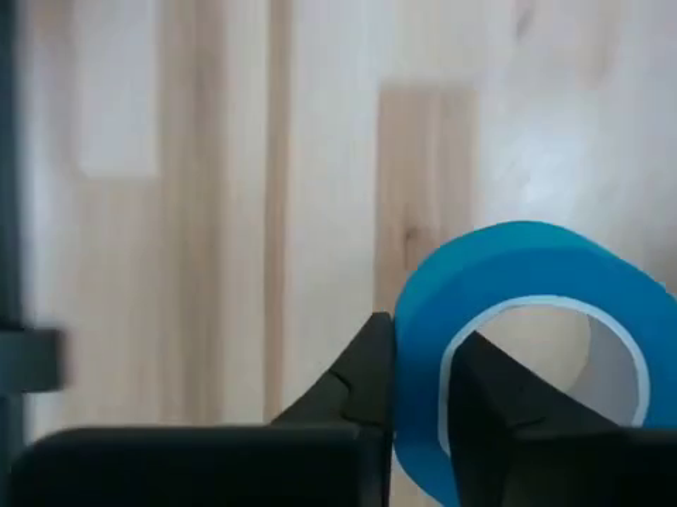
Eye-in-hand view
**Question:** distance camera the blue tape roll at (x=540, y=351)
**Answer:** 0.169 m

**Question:** distance camera the point at (x=413, y=103)
**Answer:** 0.167 m

**Question:** distance camera the point at (x=652, y=85)
**Answer:** 0.158 m

**Question:** distance camera the point at (x=164, y=259)
**Answer:** 0.181 m

**Question:** distance camera the point at (x=43, y=359)
**Answer:** 0.185 m

